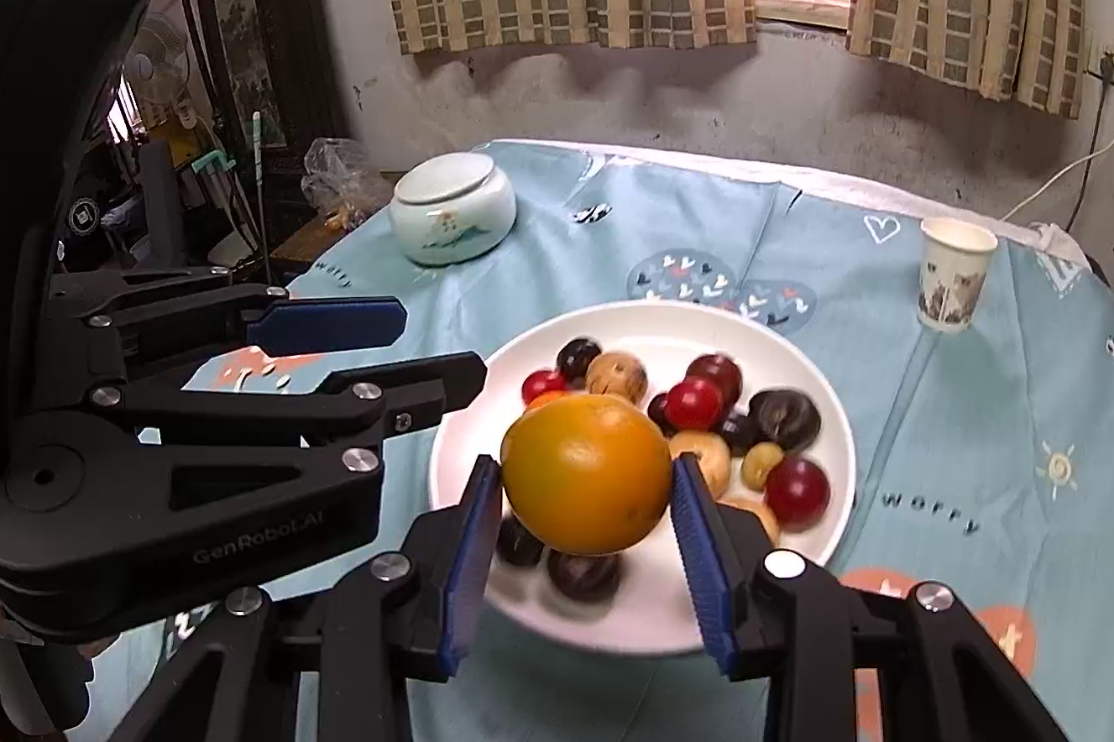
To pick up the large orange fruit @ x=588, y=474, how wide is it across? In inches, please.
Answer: 1.5in wide.
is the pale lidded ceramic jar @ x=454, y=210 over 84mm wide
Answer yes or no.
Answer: Yes
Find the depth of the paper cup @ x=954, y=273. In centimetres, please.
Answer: Depth: 33.6cm.
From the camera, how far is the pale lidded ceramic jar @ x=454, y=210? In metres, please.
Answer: 0.480m.
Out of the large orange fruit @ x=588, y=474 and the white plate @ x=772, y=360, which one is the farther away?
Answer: The white plate is further away.
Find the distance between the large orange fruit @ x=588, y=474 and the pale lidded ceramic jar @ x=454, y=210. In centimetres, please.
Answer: The distance is about 42.7cm.
